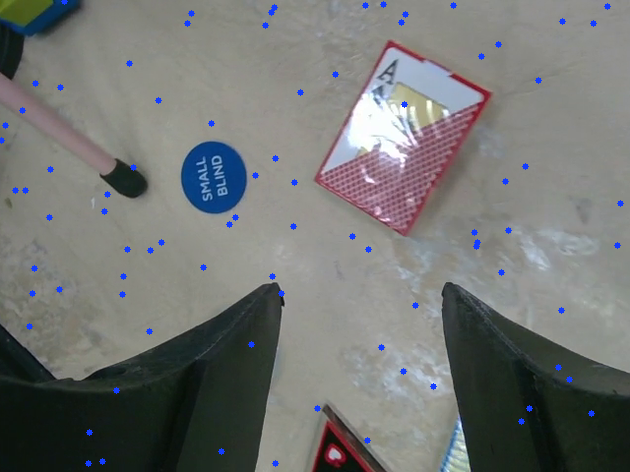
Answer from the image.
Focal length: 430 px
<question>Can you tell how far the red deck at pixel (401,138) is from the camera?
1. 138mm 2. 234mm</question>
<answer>2. 234mm</answer>
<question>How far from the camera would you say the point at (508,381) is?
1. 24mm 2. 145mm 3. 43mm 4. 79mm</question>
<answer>4. 79mm</answer>
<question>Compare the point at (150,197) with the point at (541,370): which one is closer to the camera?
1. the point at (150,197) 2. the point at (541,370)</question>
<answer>2. the point at (541,370)</answer>
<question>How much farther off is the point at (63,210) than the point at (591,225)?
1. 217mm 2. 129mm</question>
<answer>2. 129mm</answer>
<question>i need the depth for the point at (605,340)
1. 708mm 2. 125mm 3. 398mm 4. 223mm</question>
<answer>4. 223mm</answer>
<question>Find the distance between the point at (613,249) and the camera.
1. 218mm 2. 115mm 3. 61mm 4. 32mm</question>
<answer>1. 218mm</answer>
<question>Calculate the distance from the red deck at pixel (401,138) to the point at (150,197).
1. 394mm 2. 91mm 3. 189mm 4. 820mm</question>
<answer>3. 189mm</answer>
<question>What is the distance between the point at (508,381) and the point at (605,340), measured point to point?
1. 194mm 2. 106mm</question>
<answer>1. 194mm</answer>
